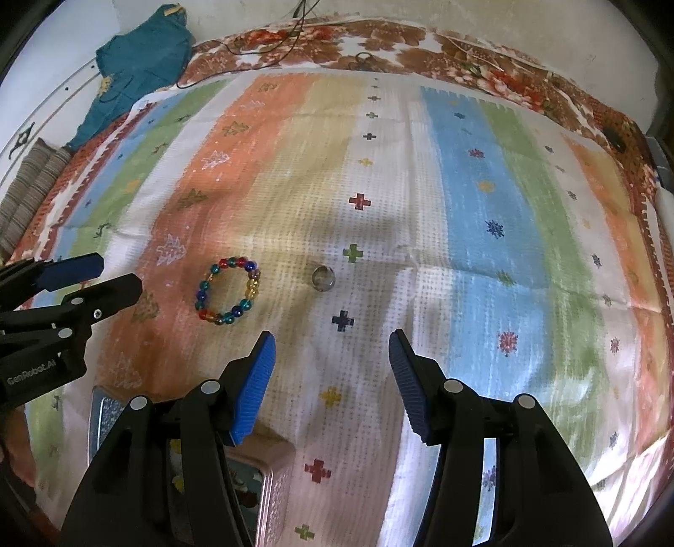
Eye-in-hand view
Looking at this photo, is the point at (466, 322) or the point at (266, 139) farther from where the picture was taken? point at (266, 139)
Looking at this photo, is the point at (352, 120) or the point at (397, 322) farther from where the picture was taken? point at (352, 120)
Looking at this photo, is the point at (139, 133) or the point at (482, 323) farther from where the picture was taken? point at (139, 133)
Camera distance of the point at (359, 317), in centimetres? 19.2
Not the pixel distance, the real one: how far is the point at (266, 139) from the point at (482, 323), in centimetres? 32.0
